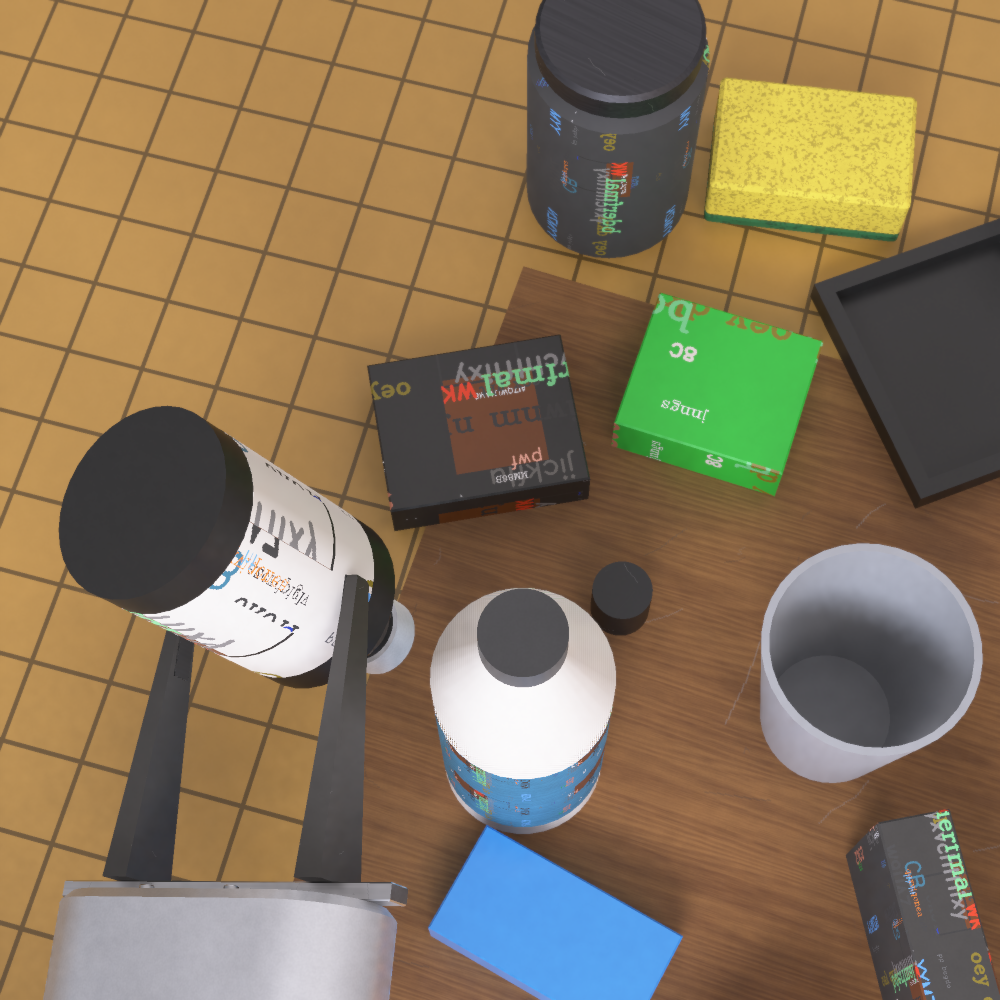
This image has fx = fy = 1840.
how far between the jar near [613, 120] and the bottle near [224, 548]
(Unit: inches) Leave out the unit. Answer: 10.4
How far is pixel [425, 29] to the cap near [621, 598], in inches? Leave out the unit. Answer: 12.2
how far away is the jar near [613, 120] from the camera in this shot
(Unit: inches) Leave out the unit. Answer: 29.0
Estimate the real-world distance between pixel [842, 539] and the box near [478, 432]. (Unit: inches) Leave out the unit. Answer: 6.5
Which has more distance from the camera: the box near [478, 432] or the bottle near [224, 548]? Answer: box
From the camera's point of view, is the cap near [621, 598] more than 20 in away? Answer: Yes.
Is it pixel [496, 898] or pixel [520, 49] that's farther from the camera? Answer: pixel [520, 49]
